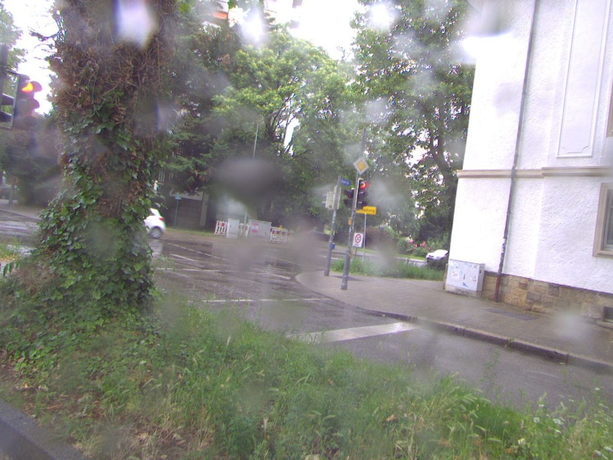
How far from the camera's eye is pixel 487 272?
43.8 ft

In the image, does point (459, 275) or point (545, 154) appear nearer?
point (545, 154)

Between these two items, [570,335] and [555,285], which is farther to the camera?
[555,285]

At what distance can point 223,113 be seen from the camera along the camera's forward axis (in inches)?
1291

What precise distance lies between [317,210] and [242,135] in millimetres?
17658

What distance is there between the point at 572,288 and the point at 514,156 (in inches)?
164

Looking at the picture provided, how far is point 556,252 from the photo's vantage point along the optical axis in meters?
11.5

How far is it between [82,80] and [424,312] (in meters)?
8.04

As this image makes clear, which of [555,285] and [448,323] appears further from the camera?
[555,285]

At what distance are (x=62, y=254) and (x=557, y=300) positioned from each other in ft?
37.4

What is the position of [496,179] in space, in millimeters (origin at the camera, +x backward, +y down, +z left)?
(-13407, -1525, -5893)

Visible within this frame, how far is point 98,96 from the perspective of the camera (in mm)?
4310

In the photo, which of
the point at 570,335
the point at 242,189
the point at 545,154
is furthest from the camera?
the point at 242,189

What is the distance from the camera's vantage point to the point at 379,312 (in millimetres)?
10053

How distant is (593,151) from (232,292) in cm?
968

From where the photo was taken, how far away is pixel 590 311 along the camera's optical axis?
35.0 ft

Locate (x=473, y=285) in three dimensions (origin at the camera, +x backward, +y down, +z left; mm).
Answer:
(-13298, 1636, -5108)

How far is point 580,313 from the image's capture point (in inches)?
427

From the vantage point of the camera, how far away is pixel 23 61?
7.28 m

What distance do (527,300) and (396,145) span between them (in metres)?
11.1

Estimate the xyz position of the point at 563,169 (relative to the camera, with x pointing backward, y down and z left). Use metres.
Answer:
(-11.51, -1.58, -6.96)

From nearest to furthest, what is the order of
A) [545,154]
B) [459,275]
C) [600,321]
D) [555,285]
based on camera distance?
[600,321]
[555,285]
[545,154]
[459,275]

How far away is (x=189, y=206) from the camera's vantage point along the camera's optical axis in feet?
163
